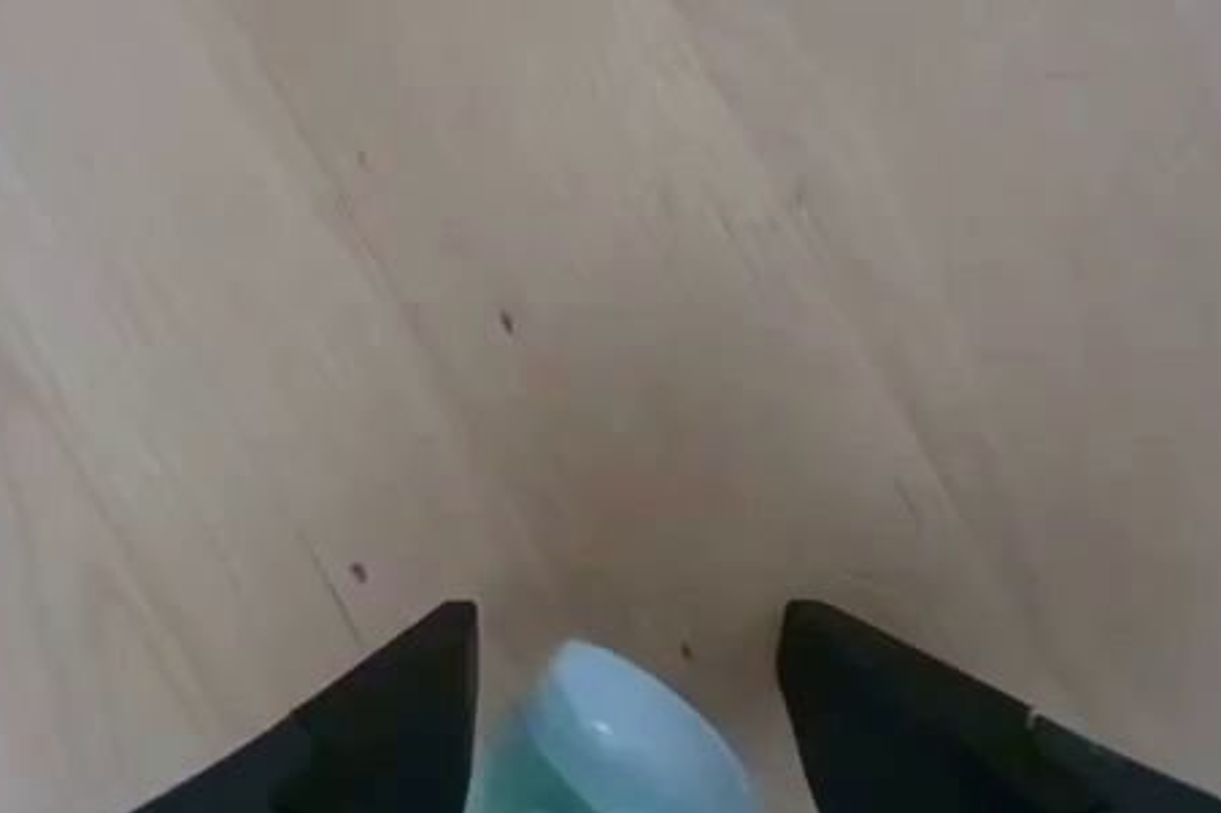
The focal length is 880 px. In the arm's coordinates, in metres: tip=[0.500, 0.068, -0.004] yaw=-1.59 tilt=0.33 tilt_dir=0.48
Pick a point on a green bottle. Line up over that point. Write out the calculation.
Green bottle: pixel (598, 806)
Spot straight below the gripper: (659, 627)
Error right in the picture ≈ -0.008 m
Error up in the picture ≈ -0.021 m
Picture right, in the arm's axes = (cos(yaw), sin(yaw)) = (cos(-1.59), sin(-1.59)) = (-0.019, -1.000)
Picture up, in the arm's axes = (-sin(yaw), cos(yaw)) = (1.000, -0.019)
Move = error right × picture right + error up × picture up = -0.008 × (-0.019, -1.000) + (-0.021) × (1.000, -0.019) = (-0.021, 0.008) m
Target = tip + move = (0.500, 0.068) + (-0.021, 0.008) = (0.479, 0.076) m
Length of the move = √((-0.021)² + 0.008²) = 0.022 m
Already lined up (within 0.02 m)? 0.022 ≥ 0.02, so no
